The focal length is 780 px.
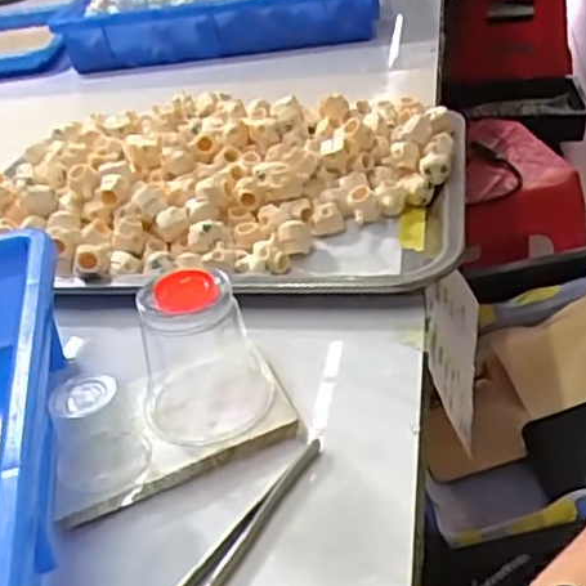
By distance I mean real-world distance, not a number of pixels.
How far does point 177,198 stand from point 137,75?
405 millimetres

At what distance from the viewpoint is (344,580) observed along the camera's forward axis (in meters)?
0.282

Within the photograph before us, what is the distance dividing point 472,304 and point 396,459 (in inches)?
6.51

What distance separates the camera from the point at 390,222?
50.1 centimetres

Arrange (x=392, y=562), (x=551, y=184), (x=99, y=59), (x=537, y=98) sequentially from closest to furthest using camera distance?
(x=392, y=562), (x=99, y=59), (x=551, y=184), (x=537, y=98)

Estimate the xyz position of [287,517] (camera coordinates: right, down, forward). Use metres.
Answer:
(-0.002, 0.087, 0.304)

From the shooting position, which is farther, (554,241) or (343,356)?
(554,241)

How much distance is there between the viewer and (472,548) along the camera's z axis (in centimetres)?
49.6

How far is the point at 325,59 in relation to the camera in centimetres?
88.4

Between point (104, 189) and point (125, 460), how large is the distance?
0.208 m

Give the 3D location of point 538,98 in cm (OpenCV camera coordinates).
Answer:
(75.2, -59.4, 235.2)

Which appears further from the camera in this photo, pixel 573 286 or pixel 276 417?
pixel 573 286

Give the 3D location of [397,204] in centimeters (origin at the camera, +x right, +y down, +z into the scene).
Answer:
(6.7, -5.7, 50.0)

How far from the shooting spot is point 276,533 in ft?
0.975

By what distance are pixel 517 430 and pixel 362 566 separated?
35.8 centimetres

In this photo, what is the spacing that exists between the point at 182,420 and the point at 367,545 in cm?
10.2

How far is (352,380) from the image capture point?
37.1 cm

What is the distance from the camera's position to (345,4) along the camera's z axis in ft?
2.696

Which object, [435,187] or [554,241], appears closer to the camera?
[435,187]

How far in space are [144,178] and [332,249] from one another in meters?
0.138

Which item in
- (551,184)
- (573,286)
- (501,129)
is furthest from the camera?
(501,129)

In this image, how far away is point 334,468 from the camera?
12.88 inches

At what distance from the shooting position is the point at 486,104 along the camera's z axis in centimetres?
220.7
